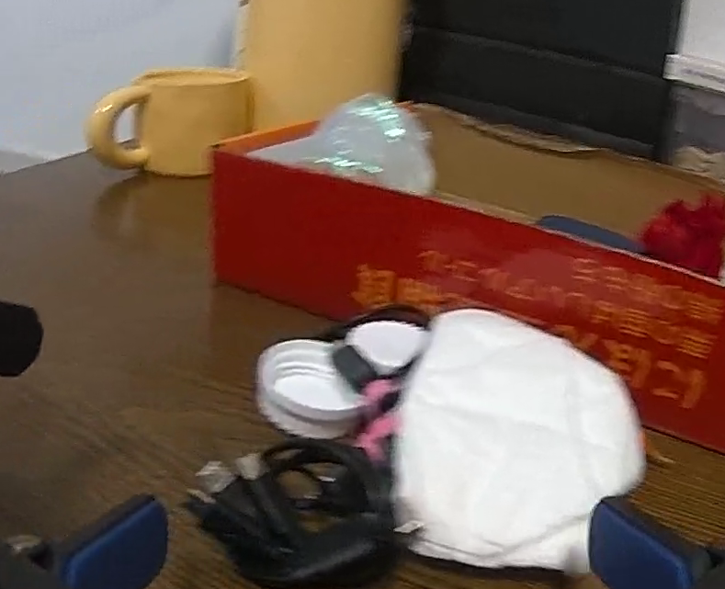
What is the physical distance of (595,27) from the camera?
55.4cm

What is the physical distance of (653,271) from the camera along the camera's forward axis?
237 mm

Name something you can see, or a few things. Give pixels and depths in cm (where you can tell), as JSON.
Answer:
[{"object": "black coiled cable", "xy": [308, 523]}, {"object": "red cardboard box", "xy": [564, 322], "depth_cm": 26.3}, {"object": "white folded cloth", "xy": [509, 460], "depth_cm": 19.6}]

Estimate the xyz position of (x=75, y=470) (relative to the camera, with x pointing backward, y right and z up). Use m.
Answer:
(-0.210, -0.097, -0.058)

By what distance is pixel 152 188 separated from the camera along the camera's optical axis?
1.631 ft

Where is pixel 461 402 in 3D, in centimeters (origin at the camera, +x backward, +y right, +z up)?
(-21.6, 3.2, -3.5)

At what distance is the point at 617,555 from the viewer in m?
0.118

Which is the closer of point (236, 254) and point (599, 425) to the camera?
point (599, 425)

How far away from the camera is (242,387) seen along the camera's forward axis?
0.265 m

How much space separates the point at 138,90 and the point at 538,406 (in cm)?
41.3

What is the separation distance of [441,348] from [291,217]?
0.350ft

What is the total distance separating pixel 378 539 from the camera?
0.167m

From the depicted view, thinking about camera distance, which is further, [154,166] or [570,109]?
[570,109]

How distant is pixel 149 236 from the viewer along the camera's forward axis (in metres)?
0.406

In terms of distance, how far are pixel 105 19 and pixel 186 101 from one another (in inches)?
24.13

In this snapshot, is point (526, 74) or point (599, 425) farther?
point (526, 74)

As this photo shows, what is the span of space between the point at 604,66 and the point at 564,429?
0.457 metres

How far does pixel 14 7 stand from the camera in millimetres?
1067
